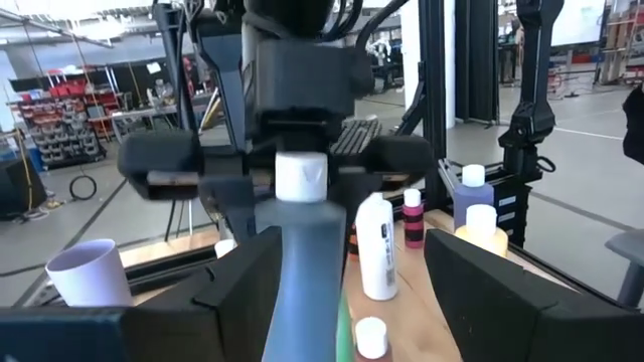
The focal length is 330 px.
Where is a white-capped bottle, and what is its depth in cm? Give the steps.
Pixel: (374, 217)
Edge pixels: (358, 248), (394, 245)
Size in the image = √((394 - 358)² + (248 - 245)²) = 36 px
Actual size ≈ 4.7 cm
Distance from the camera = focal length × actual size / size in the image = 330 × 4.7 / 36 = 43.1 cm
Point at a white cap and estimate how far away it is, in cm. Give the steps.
Pixel: (300, 166)
Edge pixels: (276, 177), (326, 177)
Size in the image = 326 - 276 = 50 px
Actual size ≈ 2.6 cm
Distance from the camera = focal length × actual size / size in the image = 330 × 2.6 / 50 = 17.2 cm
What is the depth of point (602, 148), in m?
3.03
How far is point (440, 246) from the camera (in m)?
0.10
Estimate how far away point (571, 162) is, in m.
2.82
